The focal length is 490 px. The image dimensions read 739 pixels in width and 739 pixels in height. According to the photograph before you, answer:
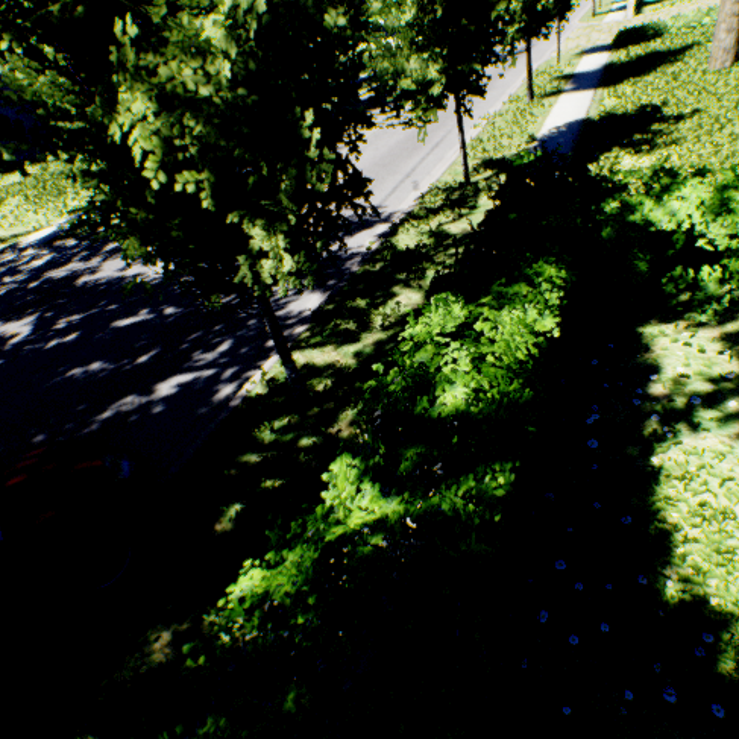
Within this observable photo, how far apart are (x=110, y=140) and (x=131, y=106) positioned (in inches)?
30.9

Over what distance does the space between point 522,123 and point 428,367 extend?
534 inches

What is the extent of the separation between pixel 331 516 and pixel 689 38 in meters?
24.7

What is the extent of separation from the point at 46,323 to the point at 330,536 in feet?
33.0

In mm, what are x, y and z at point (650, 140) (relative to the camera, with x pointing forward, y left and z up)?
(10632, -6692, 5456)

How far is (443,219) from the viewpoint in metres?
9.95

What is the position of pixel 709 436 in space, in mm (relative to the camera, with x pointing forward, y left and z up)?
(4310, -3196, -621)

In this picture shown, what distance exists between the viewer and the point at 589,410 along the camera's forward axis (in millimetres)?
5050

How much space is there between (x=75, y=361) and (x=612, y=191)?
8.88 m

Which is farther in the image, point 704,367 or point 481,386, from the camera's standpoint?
point 704,367

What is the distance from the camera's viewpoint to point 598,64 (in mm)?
19014

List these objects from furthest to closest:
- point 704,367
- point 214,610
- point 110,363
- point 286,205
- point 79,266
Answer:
point 79,266, point 110,363, point 704,367, point 214,610, point 286,205

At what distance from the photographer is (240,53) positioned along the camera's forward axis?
10.5 ft

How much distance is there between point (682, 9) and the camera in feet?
82.1

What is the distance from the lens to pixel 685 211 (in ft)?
16.2

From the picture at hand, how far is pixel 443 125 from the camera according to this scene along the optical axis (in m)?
16.6

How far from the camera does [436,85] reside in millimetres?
9146

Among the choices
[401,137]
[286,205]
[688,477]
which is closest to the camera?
[286,205]

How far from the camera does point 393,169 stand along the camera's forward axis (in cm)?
1377

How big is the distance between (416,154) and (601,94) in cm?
695

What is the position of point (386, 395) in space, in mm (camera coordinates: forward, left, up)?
(3588, -141, -179)

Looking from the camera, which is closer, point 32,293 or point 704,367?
point 704,367
